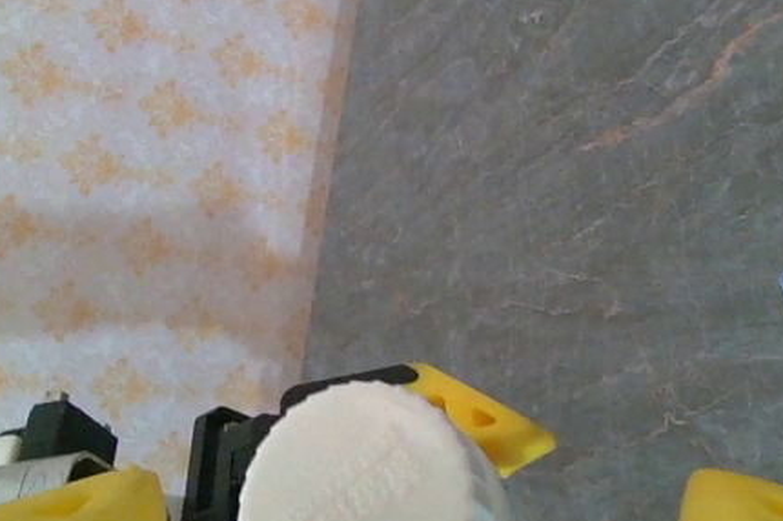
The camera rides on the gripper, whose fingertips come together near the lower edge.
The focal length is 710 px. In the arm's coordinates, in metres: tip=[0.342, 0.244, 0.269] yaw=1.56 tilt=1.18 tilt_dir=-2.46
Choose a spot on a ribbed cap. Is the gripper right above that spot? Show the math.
Ribbed cap: pixel (377, 520)
Spot straight below the gripper: right of the picture
Offset right in the picture ≈ -0.020 m
Offset up in the picture ≈ -0.003 m
Picture right, in the arm's axes = (cos(yaw), sin(yaw)) = (cos(1.56), sin(1.56)) = (0.011, 1.000)
Picture up, in the arm's axes = (-sin(yaw), cos(yaw)) = (-1.000, 0.011)
Move = offset right × picture right + offset up × picture up = -0.020 × (0.011, 1.000) + (-0.003) × (-1.000, 0.011) = (0.003, -0.020) m
Target = tip + move = (0.342, 0.244) + (0.003, -0.020) = (0.345, 0.224) m
Length of the move = √(0.003² + (-0.020)²) = 0.02022 m
Lined up (within 0.02 m)? 0.02022 ≥ 0.02, so no
